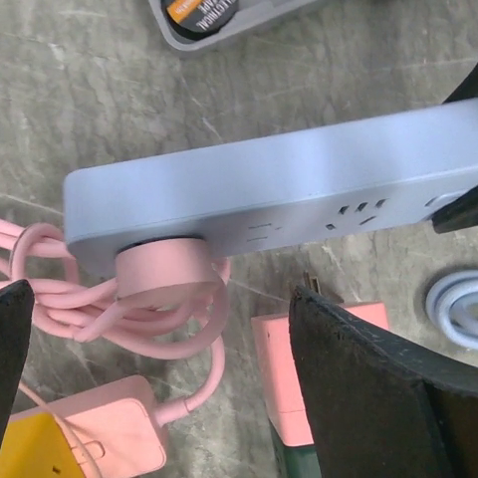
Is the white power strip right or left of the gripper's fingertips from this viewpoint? right
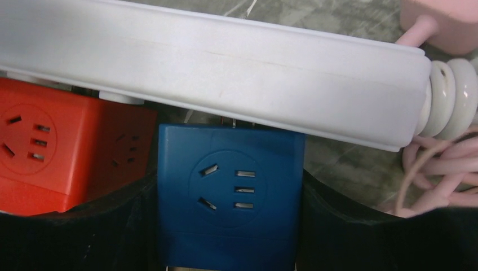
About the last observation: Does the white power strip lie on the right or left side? right
